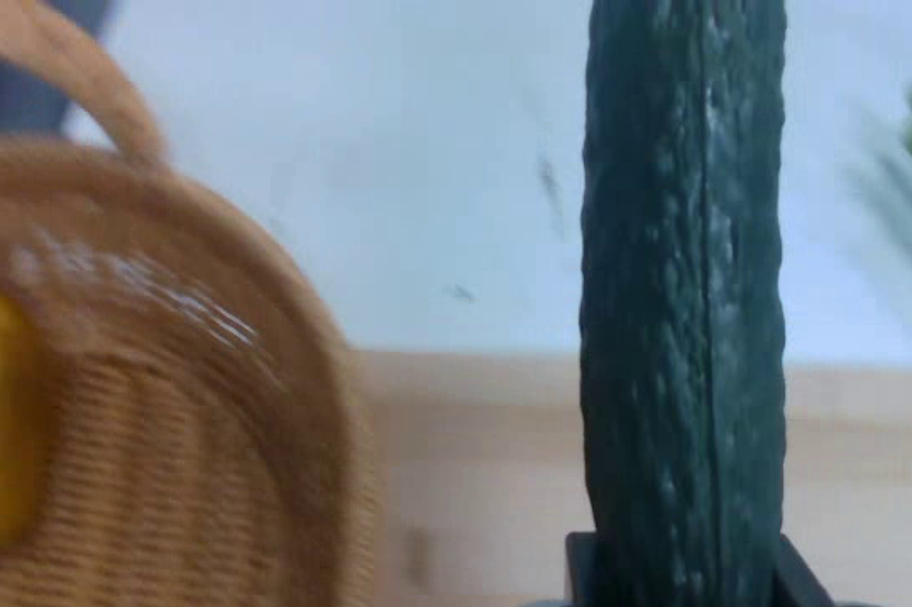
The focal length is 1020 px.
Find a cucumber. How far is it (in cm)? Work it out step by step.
Location: (681, 229)
Edge pixels: (581, 373), (780, 372)
Apparent size = sqrt((780 - 581)^2 + (373 - 372)^2) = 199 px
Actual size: about 2.9 cm
Depth = focal length * actual size / apparent size = 1020 * 2.9 / 199 = 14.9 cm
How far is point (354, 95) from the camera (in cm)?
44.2
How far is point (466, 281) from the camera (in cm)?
40.4
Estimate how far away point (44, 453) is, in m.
0.351
